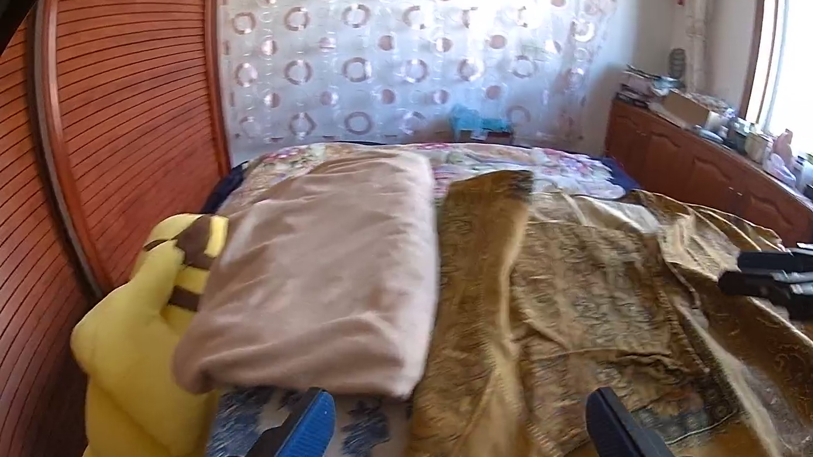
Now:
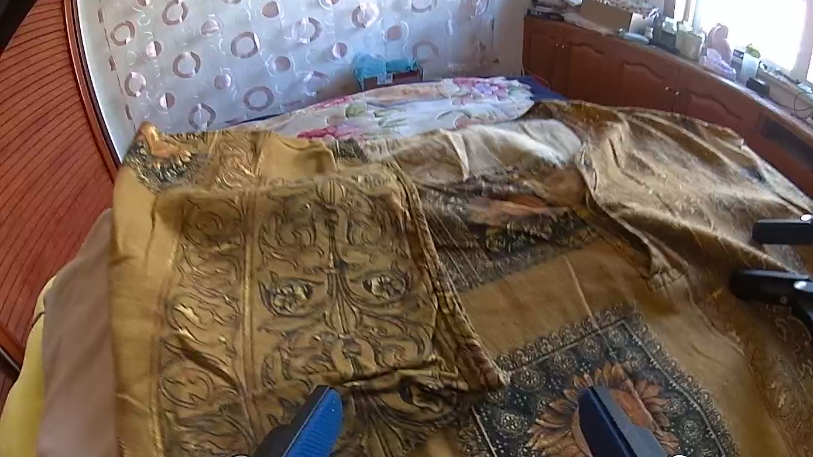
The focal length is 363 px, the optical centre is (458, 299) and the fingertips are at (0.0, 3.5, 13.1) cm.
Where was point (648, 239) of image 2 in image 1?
[693, 288]
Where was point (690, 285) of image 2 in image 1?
[712, 318]
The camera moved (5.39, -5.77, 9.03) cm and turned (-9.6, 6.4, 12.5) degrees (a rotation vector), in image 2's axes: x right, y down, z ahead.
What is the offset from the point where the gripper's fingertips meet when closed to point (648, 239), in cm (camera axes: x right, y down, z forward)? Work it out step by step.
Match in image 1: (693, 288)
Lens distortion: too large to triangulate
Depth ≈ 17.3 cm
Right of the camera ≈ 10.1 cm
Down from the camera ≈ -3.2 cm
Offset = (right, down, depth) − fingertips = (10.1, -3.2, 17.3) − (0.0, 3.5, 13.1) = (10.1, -6.7, 4.2) cm
Between the fingers? no
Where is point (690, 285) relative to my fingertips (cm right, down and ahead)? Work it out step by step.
Match in image 1: (712, 318)
Lens distortion: too large to triangulate
Depth ≈ 16.0 cm
Right of the camera ≈ 12.0 cm
Down from the camera ≈ -0.7 cm
Offset = (right, down, depth) − fingertips = (12.0, -0.7, 16.0) − (0.0, 3.5, 13.1) = (12.0, -4.2, 2.9) cm
Between the fingers? no
